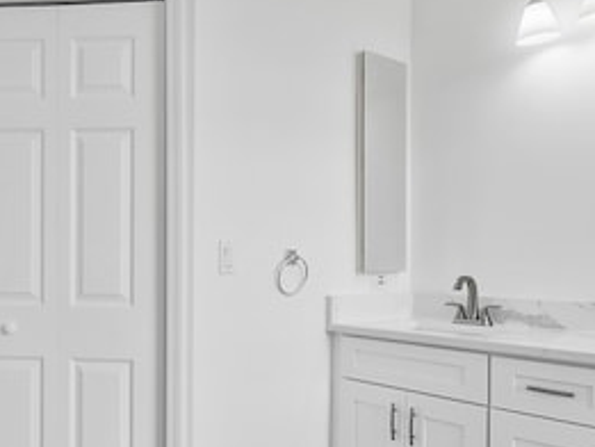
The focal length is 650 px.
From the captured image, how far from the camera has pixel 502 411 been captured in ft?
6.74

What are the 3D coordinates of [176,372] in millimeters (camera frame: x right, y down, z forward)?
(-405, 495, 2069)

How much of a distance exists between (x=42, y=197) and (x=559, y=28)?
198cm

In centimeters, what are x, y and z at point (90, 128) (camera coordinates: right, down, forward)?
(-71, -32, 216)

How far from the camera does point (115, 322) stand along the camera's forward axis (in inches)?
83.9

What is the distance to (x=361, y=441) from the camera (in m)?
2.44

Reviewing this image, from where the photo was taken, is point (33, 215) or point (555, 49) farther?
point (555, 49)

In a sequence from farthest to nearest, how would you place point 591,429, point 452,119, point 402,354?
point 452,119 > point 402,354 > point 591,429

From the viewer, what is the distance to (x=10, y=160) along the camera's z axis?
2134mm

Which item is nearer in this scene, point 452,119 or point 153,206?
point 153,206

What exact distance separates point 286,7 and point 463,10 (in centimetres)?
85

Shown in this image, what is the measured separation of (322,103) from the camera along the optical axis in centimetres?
259

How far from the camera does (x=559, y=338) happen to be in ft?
7.26

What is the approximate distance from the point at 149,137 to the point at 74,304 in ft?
2.04

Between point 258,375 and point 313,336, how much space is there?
0.31m

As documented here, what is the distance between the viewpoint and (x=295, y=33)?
8.19 ft

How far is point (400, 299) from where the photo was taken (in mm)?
2864

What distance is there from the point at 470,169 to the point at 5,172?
1.84 metres

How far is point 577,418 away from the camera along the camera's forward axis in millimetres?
1898

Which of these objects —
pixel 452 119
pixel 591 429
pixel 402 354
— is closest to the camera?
pixel 591 429

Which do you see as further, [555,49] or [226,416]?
[555,49]

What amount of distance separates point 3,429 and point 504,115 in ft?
7.39

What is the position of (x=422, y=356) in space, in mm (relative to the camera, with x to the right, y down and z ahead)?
(423, 468, 2267)
